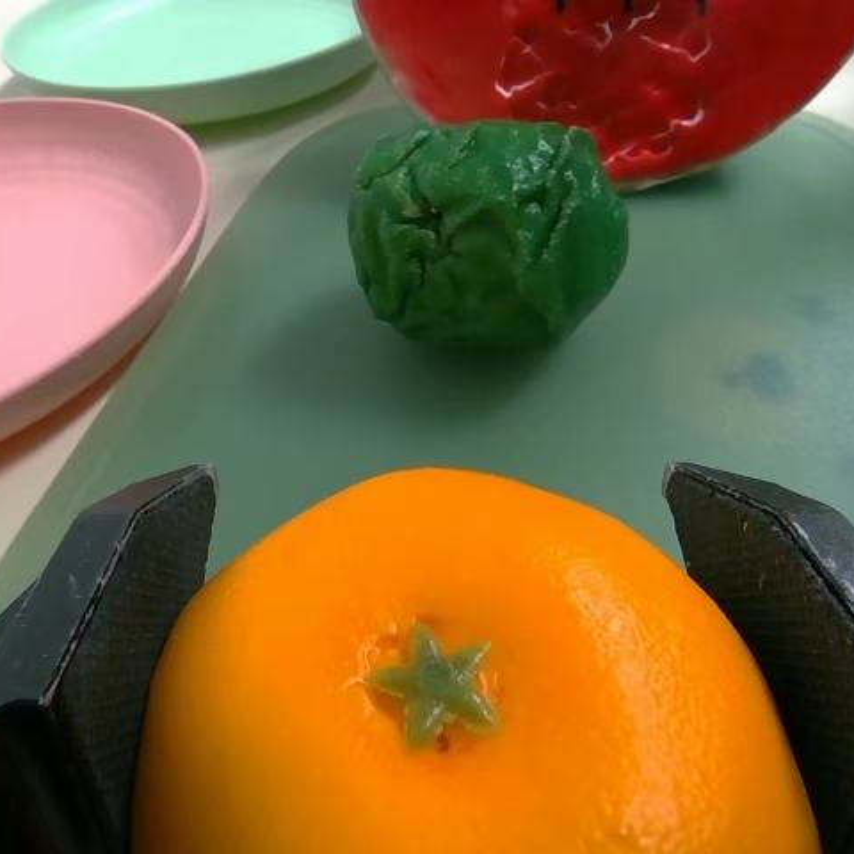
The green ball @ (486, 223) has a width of 5.9 cm.
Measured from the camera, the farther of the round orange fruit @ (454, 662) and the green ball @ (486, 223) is the green ball.
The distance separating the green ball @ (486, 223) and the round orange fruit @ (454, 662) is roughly 9.5 cm.
